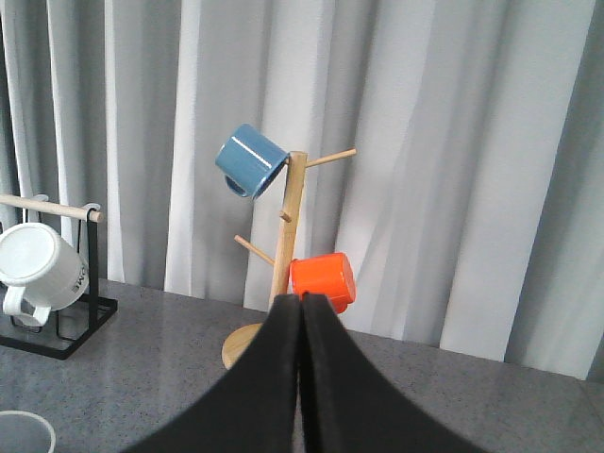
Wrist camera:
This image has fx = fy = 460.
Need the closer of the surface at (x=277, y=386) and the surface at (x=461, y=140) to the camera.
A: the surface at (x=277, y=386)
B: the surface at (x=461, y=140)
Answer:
A
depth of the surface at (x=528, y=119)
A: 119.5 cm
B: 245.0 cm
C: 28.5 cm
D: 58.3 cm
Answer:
D
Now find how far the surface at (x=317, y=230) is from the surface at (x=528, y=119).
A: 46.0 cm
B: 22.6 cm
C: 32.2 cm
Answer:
C
